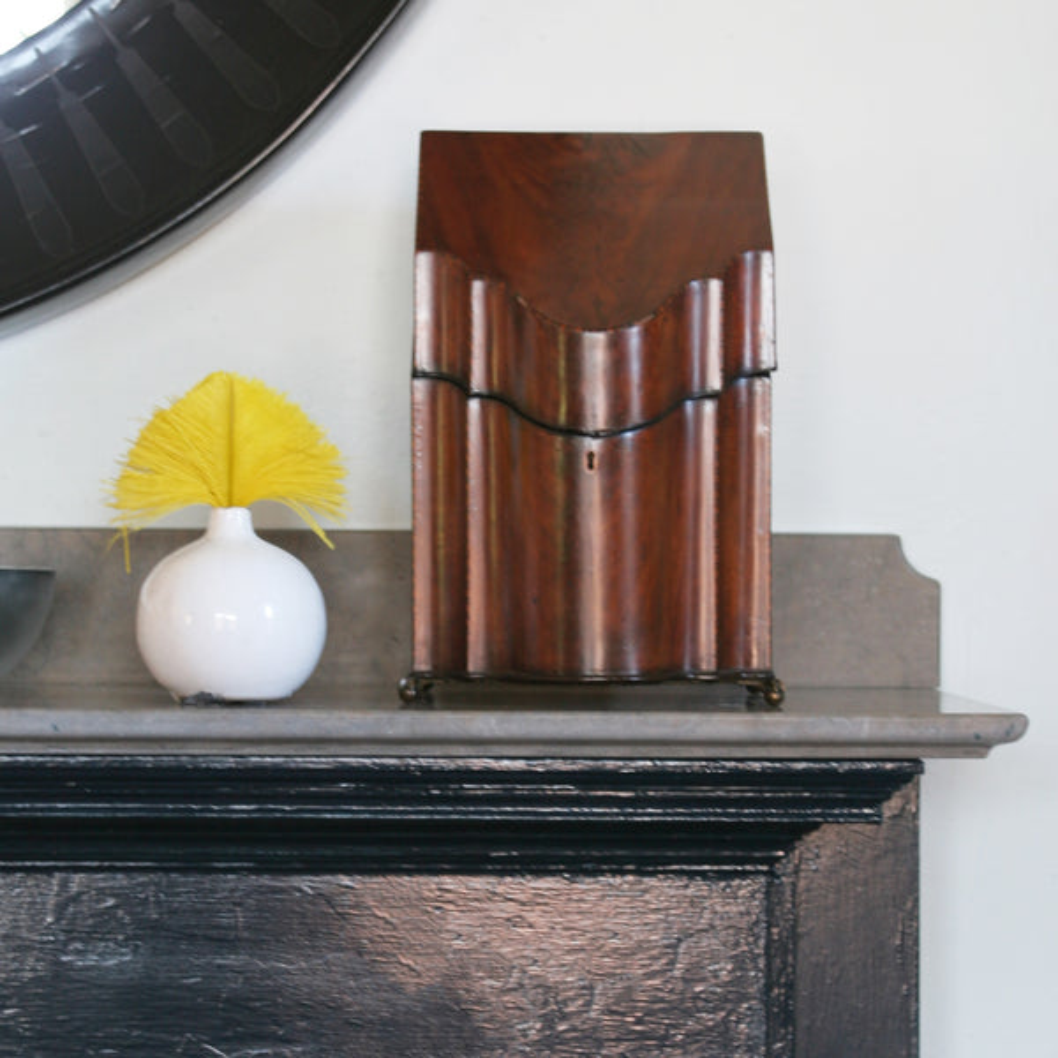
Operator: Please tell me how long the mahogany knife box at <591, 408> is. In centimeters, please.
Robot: 36
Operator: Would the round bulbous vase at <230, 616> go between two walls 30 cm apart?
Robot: Yep.
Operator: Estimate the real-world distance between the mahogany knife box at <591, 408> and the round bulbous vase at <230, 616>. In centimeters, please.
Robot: 28
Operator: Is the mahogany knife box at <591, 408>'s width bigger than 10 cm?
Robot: Yep.
